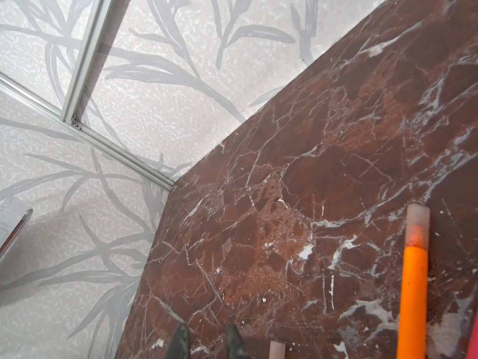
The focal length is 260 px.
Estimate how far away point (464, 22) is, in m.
0.280
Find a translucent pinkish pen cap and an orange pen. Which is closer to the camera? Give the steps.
Translucent pinkish pen cap: pixel (417, 212), depth ≈ 21.8 cm
Orange pen: pixel (412, 319), depth ≈ 18.8 cm
Comparison: 18.8 < 21.8
Closer to the camera: orange pen
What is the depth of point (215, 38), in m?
0.556
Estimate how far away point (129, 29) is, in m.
0.580
